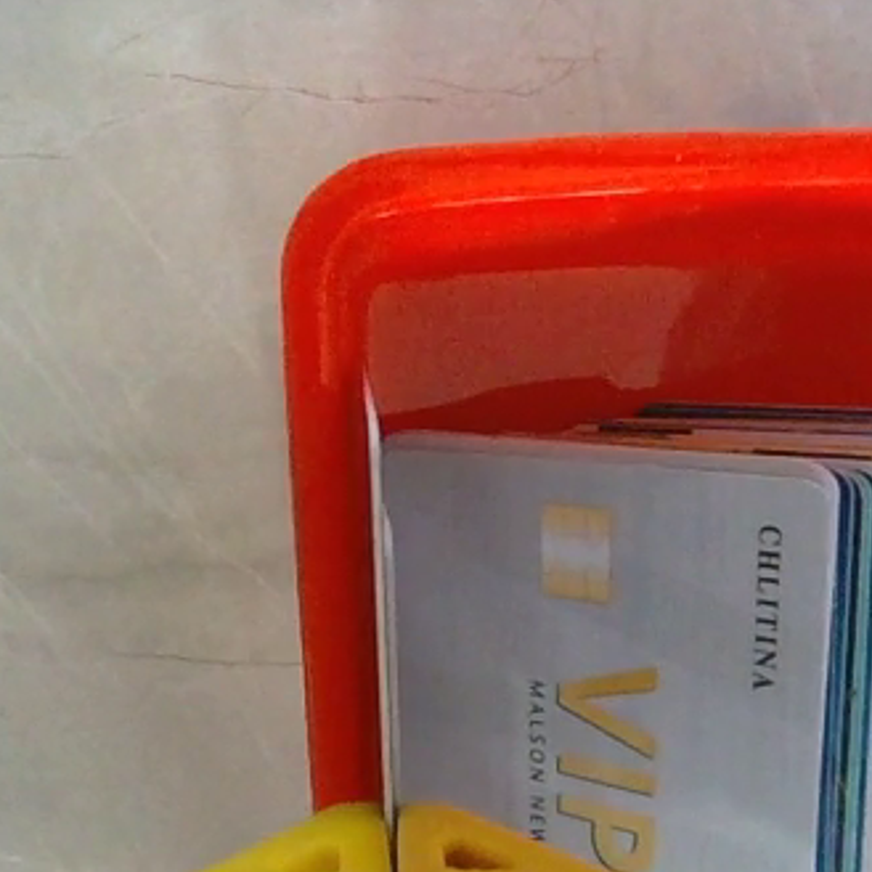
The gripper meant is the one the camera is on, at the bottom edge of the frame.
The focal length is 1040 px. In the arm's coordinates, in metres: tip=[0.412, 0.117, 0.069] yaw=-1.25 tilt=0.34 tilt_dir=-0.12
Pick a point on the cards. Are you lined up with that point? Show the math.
Cards: at (602, 632)
Spot straight below the gripper: (368, 784)
Offset right in the picture ≈ 0.022 m
Offset up in the picture ≈ 0.018 m
Picture right, in the arm's axes = (cos(yaw), sin(yaw)) = (cos(-1.25), sin(-1.25)) = (0.315, -0.949)
Picture up, in the arm's axes = (-sin(yaw), cos(yaw)) = (0.949, 0.315)
Move = offset right · picture right + offset up · picture up = 0.022 · (0.315, -0.949) + 0.018 · (0.949, 0.315) = (0.024, -0.015) m
Target = tip + move = (0.412, 0.117) + (0.024, -0.015) = (0.436, 0.102) m
Length of the move = √(0.024² + (-0.015)²) = 0.028 m
Lined up (within 0.02 m)? 0.028 ≥ 0.02, so no
